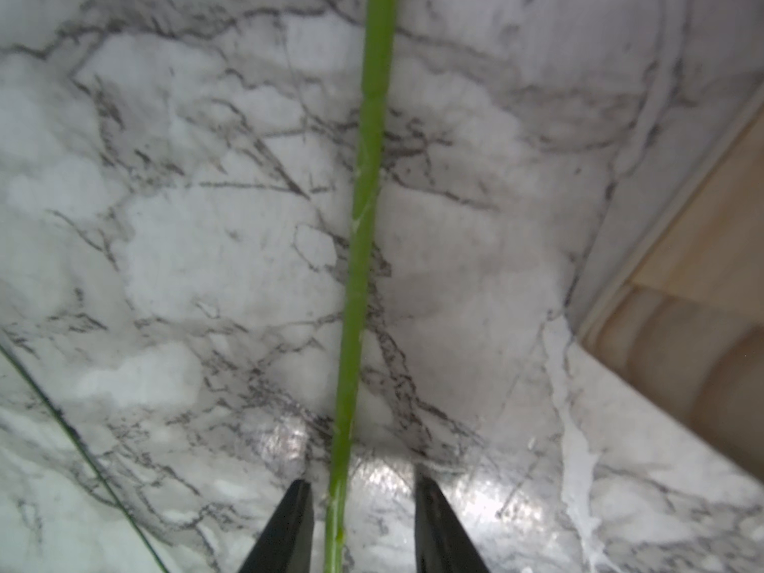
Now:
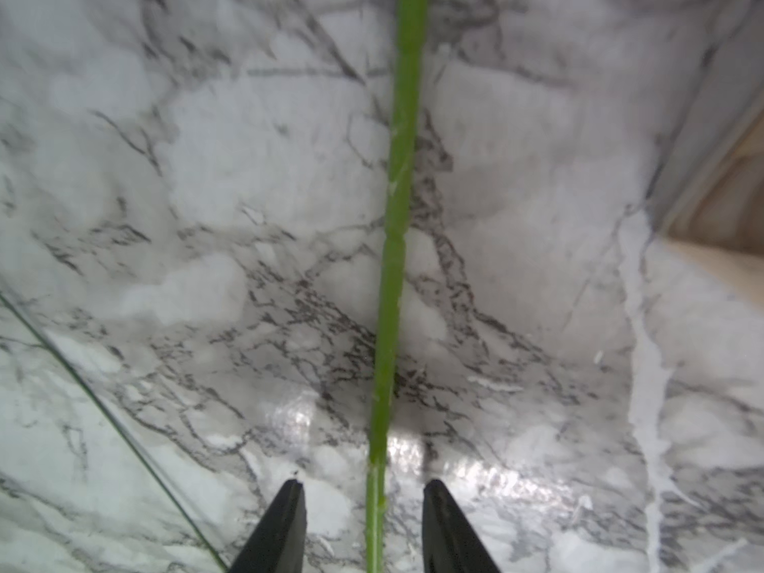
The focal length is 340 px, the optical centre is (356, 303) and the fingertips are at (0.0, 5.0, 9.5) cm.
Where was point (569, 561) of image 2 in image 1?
out of view
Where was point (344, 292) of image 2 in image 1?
[294, 380]
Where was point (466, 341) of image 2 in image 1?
[410, 427]
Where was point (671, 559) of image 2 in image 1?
out of view
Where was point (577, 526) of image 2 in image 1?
out of view
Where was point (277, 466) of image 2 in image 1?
[234, 540]
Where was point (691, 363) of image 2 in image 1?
[614, 449]
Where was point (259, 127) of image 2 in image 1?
[211, 232]
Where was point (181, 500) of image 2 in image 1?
out of view
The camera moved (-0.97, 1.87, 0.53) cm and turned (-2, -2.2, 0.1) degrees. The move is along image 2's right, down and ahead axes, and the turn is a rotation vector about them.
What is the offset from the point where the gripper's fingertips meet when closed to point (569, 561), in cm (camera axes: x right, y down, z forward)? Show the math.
In image 1: out of view, so can't triangulate
Depth ≈ 10.0 cm
Right of the camera ≈ 6.2 cm
Down from the camera ≈ 7.1 cm
From the fingertips = (right, down, depth) - fingertips = (6.2, 7.1, 10.0) - (0.0, 5.0, 9.5) = (6.2, 2.1, 0.5) cm
Would the fingertips close on that exact spot? no
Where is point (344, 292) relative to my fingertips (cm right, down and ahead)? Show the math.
In image 1: (294, 380)
Lens distortion: small
Without the rotation = (294, 380) rotated by (2, 2.2, -0.1) degrees = (308, 367)
Shift in y = 367 - 292 = 75 px
Pixels from centre = 367 - 303 = 64 px
Depth = (focal length × move down - pixels from centre × move ahead) / shift = (340 × 1.87 - 64 × 0.53) / 75 = (635.8 - 33.92) / 75 = 601.88 / 75 = 8.0 cm
Right of the camera = (x - centre x) × depth / focal length = (344 - 356) × 8.0 / 340 = -0.3 cm
Down from the camera = (y - centre y) × depth / focal length = (292 - 303) × 8.0 / 340 = -0.3 cm
From the fingertips = (right, down, depth) - fingertips = (-0.3, -0.3, 8.0) - (0.0, 5.0, 9.5) = (-0.3, -5.3, -1.5) cm
Would the fingertips close on that exact spot? no
